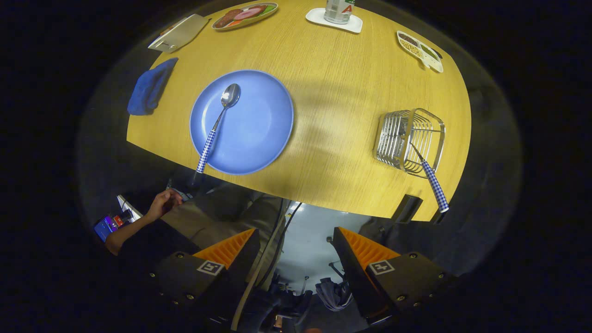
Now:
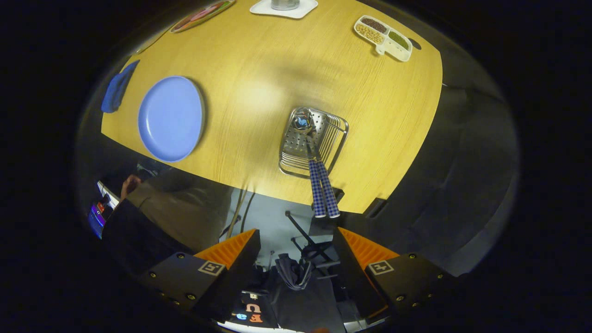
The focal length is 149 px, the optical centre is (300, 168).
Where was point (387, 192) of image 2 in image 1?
[449, 195]
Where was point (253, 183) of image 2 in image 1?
[342, 200]
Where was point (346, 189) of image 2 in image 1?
[422, 196]
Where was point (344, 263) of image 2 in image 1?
on the gripper
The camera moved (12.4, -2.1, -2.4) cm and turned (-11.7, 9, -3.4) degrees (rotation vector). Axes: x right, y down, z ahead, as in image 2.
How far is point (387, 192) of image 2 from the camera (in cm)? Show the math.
Same point in image 1: (449, 195)
Lens distortion: too large to triangulate
Depth ≈ 34.4 cm
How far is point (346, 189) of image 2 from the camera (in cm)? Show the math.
Same point in image 1: (422, 196)
Lens distortion: too large to triangulate
Depth ≈ 32.0 cm
